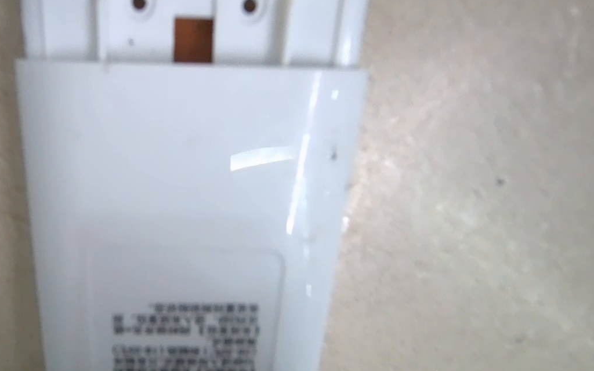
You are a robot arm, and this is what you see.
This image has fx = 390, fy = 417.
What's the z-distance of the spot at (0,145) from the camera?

~5.9 cm

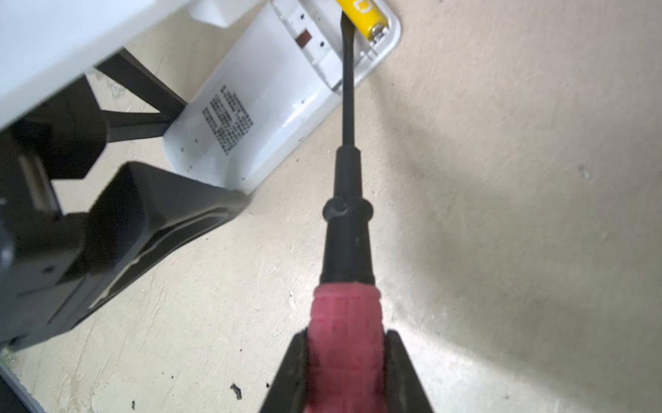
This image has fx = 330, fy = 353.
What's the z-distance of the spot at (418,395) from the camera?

~7.3 cm

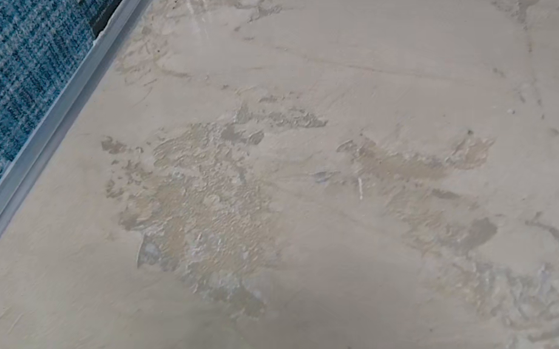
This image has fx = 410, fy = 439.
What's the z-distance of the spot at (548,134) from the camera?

~21.8 cm

